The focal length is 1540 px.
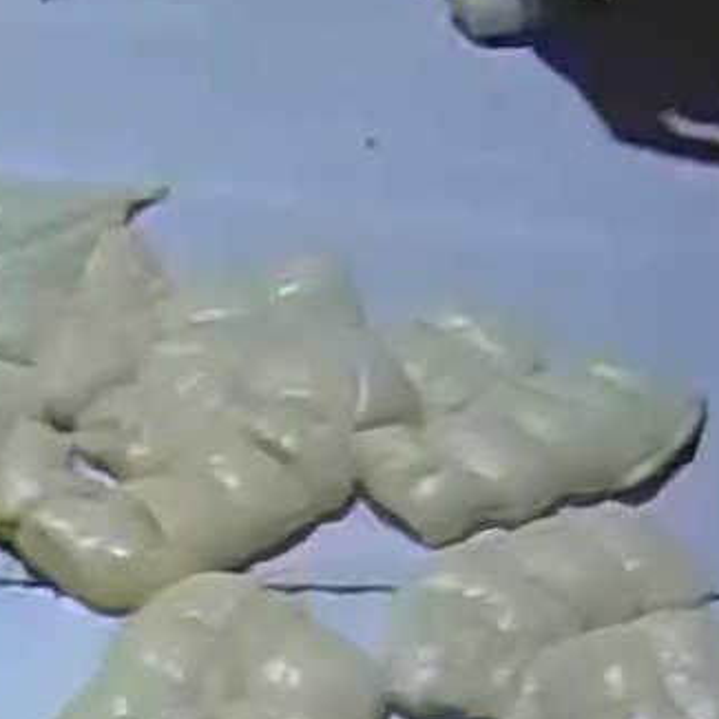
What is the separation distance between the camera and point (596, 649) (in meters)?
0.513

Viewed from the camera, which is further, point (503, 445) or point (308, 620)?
point (503, 445)

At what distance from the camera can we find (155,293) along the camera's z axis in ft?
1.954

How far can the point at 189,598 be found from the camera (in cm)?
50.9

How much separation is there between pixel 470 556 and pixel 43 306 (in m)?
0.188

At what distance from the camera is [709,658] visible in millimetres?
521

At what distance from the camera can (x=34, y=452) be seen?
539 mm

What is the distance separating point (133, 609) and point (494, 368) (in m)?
0.177

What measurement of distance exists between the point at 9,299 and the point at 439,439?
171 mm

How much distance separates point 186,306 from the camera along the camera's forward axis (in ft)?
1.949

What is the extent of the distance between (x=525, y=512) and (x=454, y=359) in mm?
75

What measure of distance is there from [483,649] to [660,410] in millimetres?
132

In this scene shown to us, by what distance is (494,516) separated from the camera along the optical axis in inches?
21.97

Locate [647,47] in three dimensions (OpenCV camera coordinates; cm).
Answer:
(13.6, -14.7, 74.9)

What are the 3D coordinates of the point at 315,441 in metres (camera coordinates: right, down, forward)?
(-0.016, 0.029, 0.549)

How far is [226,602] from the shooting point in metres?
0.509

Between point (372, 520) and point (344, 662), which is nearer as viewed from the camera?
point (344, 662)

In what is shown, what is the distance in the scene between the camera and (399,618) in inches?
20.03

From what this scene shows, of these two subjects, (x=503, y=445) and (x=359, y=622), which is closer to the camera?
(x=359, y=622)

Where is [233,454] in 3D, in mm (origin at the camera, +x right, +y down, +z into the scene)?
(-45, 34, 543)

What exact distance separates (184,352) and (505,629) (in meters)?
0.161
